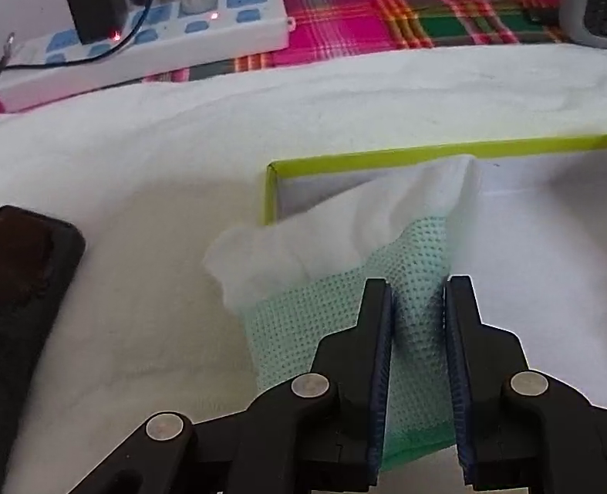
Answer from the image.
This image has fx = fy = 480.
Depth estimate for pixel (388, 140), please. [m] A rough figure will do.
Depth: 0.26 m.
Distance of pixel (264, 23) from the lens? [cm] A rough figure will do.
Roughly 33 cm.
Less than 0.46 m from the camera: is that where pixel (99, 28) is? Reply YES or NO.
YES
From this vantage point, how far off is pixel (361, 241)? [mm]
It's 144 mm away.
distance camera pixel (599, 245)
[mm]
It's roughly 200 mm from the lens.
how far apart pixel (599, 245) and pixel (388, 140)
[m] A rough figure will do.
They're about 0.13 m apart.
